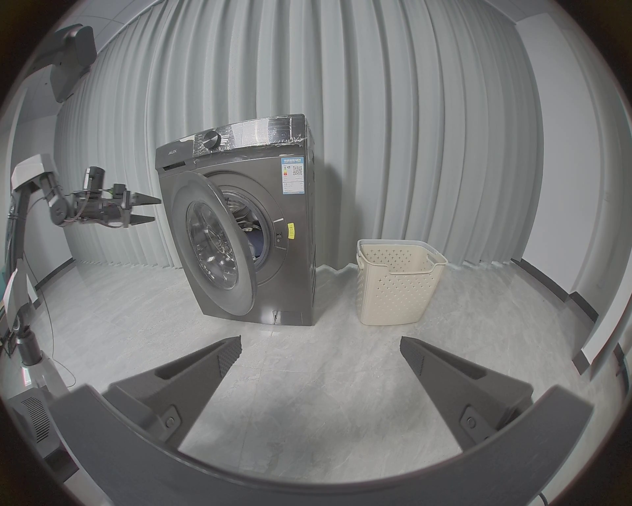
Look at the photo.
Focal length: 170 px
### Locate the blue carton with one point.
I can't find the blue carton in this picture.

